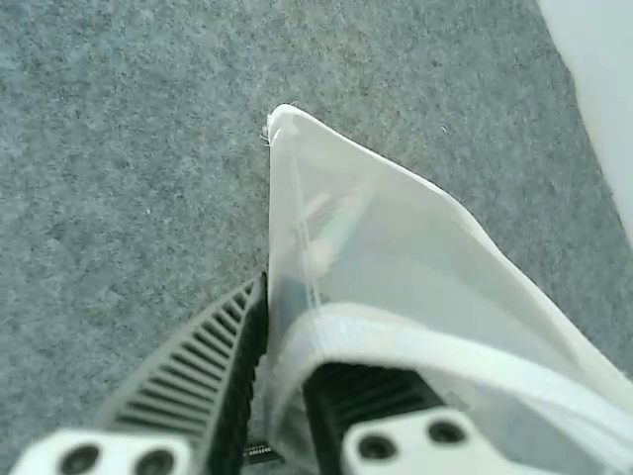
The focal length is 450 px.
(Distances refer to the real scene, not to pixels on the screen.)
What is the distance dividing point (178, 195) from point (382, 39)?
169mm

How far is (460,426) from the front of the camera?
7.3 centimetres

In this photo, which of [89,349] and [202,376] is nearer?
[202,376]

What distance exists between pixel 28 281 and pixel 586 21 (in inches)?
16.36

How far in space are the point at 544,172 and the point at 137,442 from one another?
13.75 inches

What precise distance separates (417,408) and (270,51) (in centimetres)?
23.4

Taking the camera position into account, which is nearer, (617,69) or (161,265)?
(161,265)

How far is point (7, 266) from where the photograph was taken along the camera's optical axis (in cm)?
21.3

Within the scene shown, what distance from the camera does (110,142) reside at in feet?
0.76

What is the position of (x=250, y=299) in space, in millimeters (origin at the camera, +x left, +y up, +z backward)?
(18, -16, -119)

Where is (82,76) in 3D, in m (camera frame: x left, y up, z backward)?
(0.118, 0.083, -0.227)

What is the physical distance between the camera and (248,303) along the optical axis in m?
0.12

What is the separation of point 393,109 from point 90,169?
18.5cm

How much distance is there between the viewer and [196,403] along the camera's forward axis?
0.273 feet

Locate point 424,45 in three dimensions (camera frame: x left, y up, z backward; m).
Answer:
(-0.075, 0.135, -0.309)

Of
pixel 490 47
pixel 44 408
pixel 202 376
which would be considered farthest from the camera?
pixel 490 47

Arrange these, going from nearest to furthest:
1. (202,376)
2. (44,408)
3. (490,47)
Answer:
(202,376), (44,408), (490,47)

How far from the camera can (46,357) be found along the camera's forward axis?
217 millimetres

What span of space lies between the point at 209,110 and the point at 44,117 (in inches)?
3.16

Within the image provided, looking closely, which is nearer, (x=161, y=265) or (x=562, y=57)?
(x=161, y=265)

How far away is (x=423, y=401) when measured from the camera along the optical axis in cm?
8.2

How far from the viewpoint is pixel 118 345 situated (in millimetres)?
228

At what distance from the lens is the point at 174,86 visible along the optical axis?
242mm
